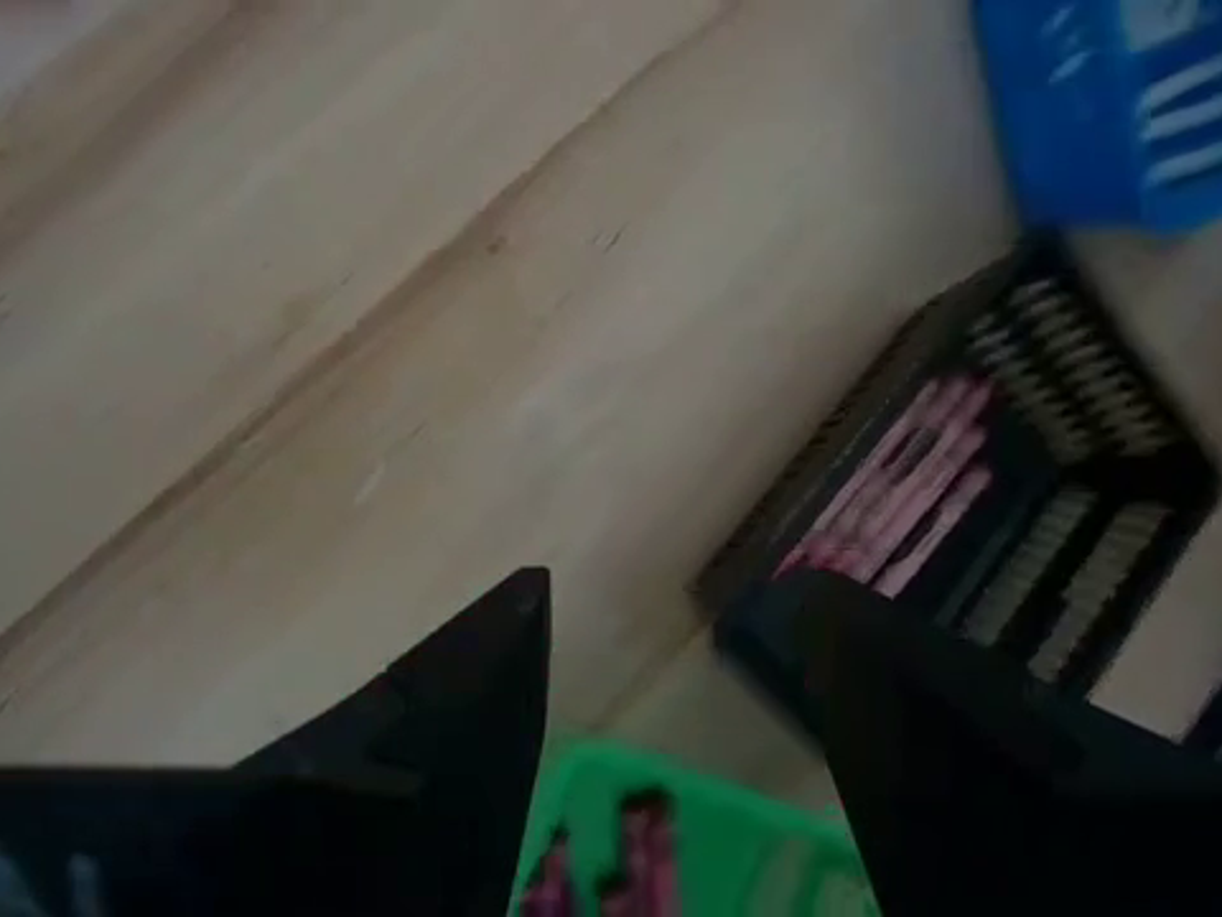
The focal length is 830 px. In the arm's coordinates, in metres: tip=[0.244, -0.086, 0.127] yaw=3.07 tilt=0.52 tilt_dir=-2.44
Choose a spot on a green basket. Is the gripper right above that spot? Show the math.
Green basket: pixel (767, 857)
Where the gripper would land: (463, 534)
Offset right in the picture ≈ 0.097 m
Offset up in the picture ≈ -0.106 m
Picture right, in the arm's axes = (cos(yaw), sin(yaw)) = (cos(3.07), sin(3.07)) = (-0.997, 0.072)
Picture up, in the arm's axes = (-sin(yaw), cos(yaw)) = (-0.072, -0.997)
Move = offset right × picture right + offset up × picture up = 0.097 × (-0.997, 0.072) + (-0.106) × (-0.072, -0.997) = (-0.089, 0.113) m
New position = tip + move = (0.244, -0.086) + (-0.089, 0.113) = (0.155, 0.027) m
Length of the move = √((-0.089)² + 0.113²) = 0.144 m
Lined up (within 0.02 m)? 0.144 ≥ 0.02, so no
